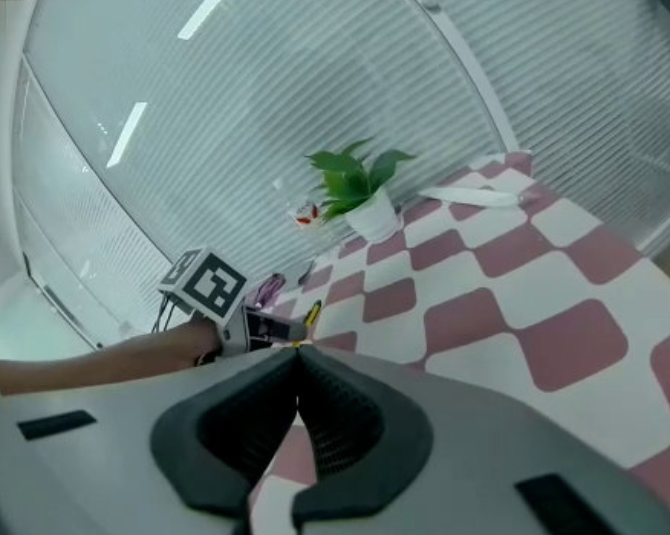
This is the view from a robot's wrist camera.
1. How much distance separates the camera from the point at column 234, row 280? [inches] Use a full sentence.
The camera is separated from the point at column 234, row 280 by 9 in.
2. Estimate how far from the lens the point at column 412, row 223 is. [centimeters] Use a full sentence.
The point at column 412, row 223 appears at a camera distance of 45 cm.
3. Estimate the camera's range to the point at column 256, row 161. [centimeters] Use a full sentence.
The point at column 256, row 161 sits 53 cm from the camera.
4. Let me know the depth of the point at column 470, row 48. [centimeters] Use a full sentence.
From the lens, the point at column 470, row 48 is about 32 cm away.
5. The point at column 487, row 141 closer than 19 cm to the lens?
No.
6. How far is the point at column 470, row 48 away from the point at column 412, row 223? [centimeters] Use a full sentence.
The distance separating the point at column 470, row 48 and the point at column 412, row 223 is roughly 39 cm.
